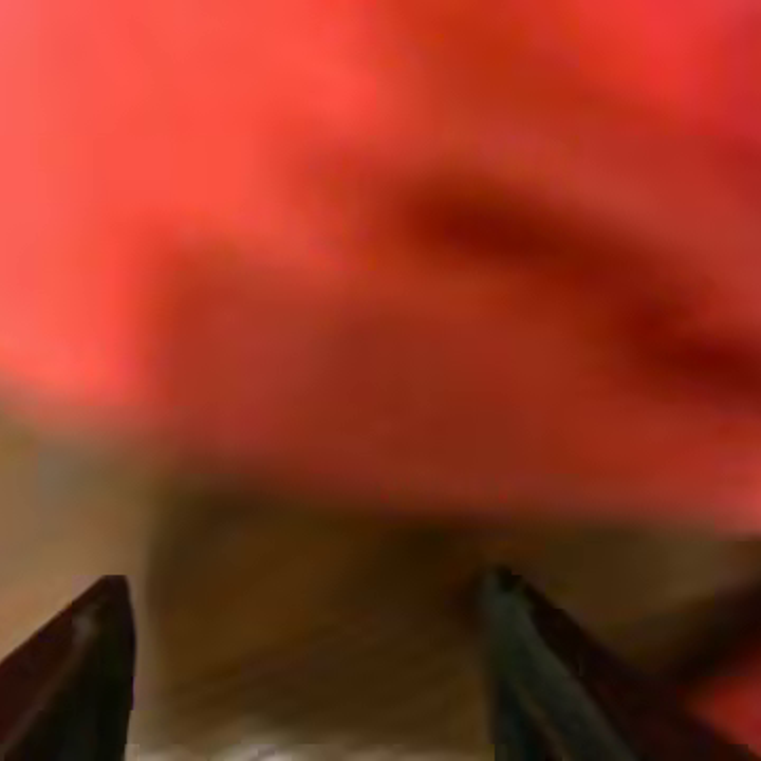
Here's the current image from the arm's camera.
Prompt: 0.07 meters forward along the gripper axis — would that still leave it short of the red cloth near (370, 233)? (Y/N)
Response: N.

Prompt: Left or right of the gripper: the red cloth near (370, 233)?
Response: Right.

